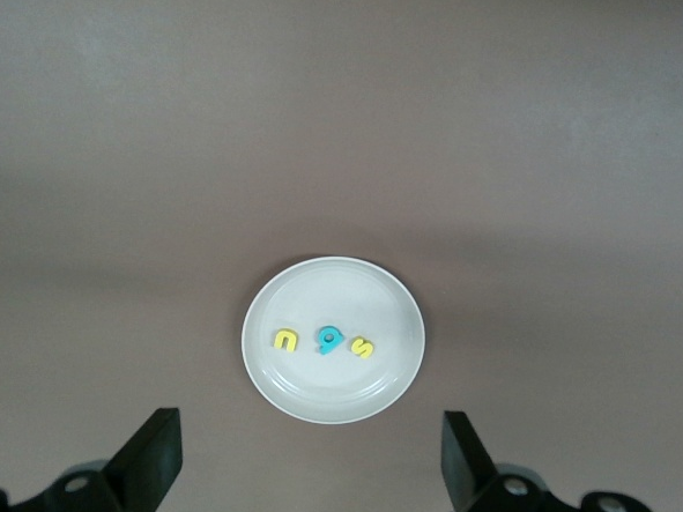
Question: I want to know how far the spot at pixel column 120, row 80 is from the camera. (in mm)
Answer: 431 mm

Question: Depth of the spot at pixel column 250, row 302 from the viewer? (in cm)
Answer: 49.2 cm

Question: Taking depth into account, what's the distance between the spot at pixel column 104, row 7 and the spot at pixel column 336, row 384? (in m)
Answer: 0.448 m

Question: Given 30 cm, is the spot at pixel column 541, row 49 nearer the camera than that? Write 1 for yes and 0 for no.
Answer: 0

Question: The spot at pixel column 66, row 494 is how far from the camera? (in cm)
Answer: 10.2 cm

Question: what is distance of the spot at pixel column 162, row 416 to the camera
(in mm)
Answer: 141 mm

